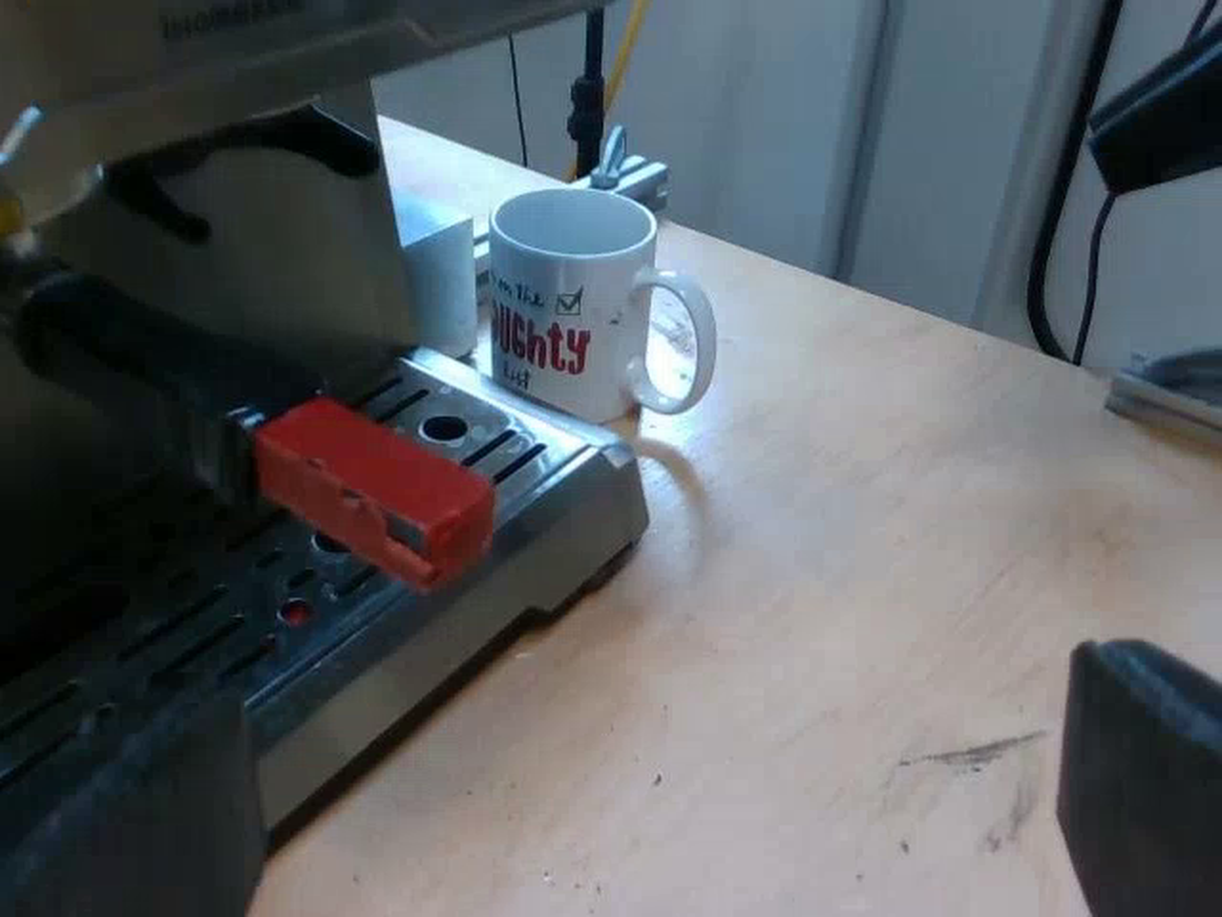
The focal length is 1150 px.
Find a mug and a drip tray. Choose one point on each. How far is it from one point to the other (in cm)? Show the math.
Mug: at (575, 276), depth: about 52.7 cm
Drip tray: at (188, 593), depth: about 38.6 cm
Offset across the image: about 17.9 cm
Depth offset = 52.7 - 38.6 = 14.1 cm
Total distance = sqrt(offset across the image^2 + depth offset^2) = sqrt(17.9^2 + 14.1^2) = 22.8 cm
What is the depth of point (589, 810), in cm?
39.4
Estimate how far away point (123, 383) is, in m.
0.24
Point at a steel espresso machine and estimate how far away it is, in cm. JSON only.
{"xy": [277, 572], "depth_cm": 39.7}
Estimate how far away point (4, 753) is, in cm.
32.8
